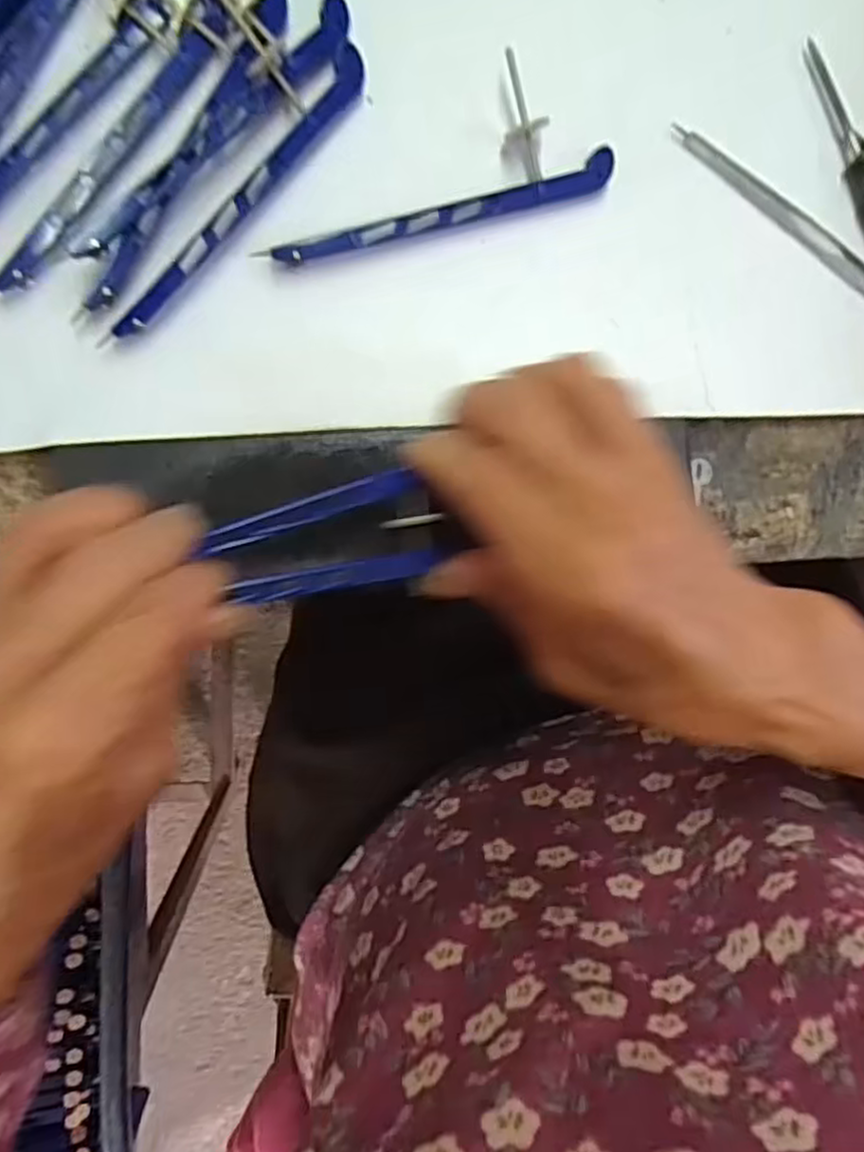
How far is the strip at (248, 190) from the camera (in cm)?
22.9
